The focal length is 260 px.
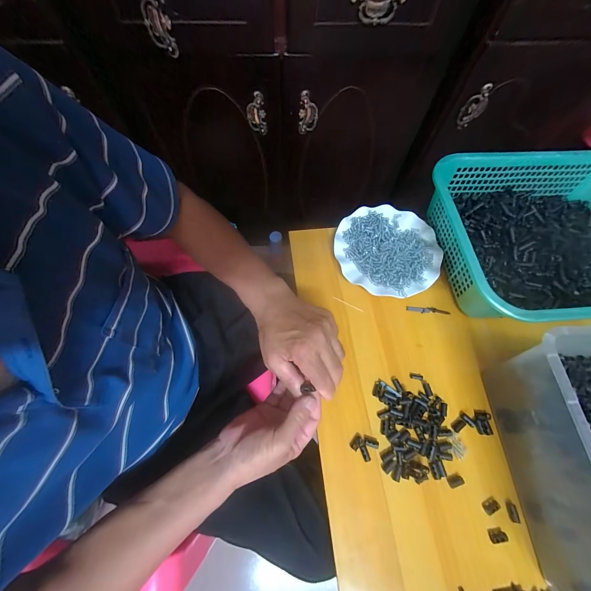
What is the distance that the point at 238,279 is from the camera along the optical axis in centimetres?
34.6

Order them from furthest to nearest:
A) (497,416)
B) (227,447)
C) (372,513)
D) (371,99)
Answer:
(371,99)
(497,416)
(372,513)
(227,447)

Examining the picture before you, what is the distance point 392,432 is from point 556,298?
326 mm

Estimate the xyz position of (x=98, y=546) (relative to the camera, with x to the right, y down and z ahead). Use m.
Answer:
(-0.195, 0.249, 0.256)

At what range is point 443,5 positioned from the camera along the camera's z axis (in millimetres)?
427

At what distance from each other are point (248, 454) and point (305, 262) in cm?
30.4

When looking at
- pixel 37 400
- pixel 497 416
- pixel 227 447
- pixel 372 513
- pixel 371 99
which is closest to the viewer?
pixel 37 400

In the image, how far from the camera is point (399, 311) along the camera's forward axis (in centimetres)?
42.7

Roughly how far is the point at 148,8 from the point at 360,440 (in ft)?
2.322

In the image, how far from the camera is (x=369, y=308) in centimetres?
42.7

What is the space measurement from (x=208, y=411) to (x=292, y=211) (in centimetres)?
61.7

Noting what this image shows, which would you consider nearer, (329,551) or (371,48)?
(329,551)

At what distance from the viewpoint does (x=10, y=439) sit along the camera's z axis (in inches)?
6.99

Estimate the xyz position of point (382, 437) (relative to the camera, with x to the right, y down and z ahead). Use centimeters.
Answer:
(11.8, 19.3, 35.3)

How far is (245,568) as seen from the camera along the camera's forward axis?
1.076 m

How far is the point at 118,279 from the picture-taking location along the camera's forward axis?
265 mm

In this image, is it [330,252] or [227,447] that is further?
[330,252]

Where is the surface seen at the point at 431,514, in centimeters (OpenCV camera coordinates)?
(17.0, 27.4, 32.4)

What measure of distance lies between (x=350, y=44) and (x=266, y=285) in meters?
0.473

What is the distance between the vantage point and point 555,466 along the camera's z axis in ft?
1.047

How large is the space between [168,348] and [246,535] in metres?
0.279

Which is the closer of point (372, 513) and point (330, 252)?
point (372, 513)

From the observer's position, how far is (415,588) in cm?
29.6
